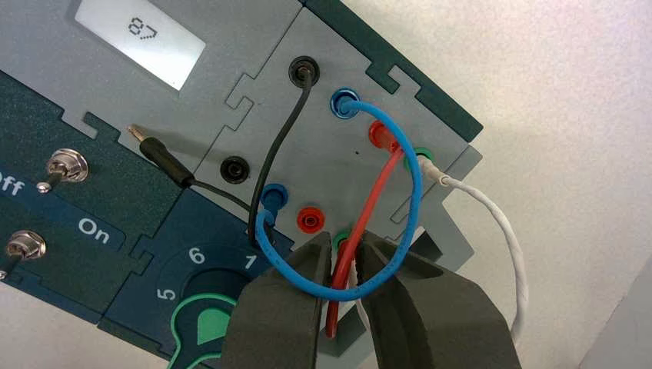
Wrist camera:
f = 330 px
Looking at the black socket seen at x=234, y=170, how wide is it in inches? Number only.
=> 0.6
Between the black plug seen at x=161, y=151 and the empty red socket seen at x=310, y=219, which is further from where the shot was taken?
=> empty red socket
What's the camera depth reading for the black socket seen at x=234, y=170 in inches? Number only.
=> 6.2
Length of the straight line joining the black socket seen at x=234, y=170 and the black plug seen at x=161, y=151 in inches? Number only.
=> 1.3
